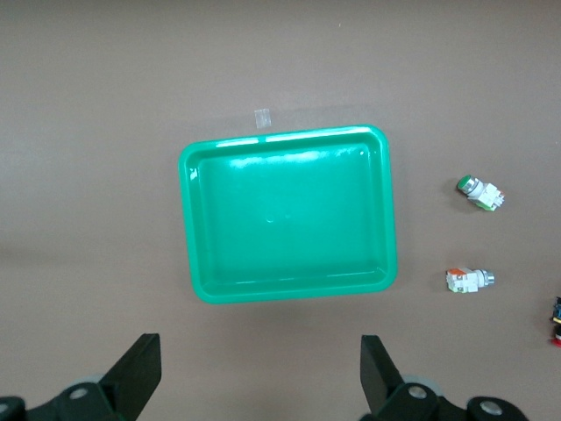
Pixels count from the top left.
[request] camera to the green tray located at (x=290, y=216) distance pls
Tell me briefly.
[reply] It's roughly 22.3 inches from the lens.
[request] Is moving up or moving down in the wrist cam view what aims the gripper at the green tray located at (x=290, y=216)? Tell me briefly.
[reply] Up.
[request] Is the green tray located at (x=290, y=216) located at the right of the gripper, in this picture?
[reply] Yes
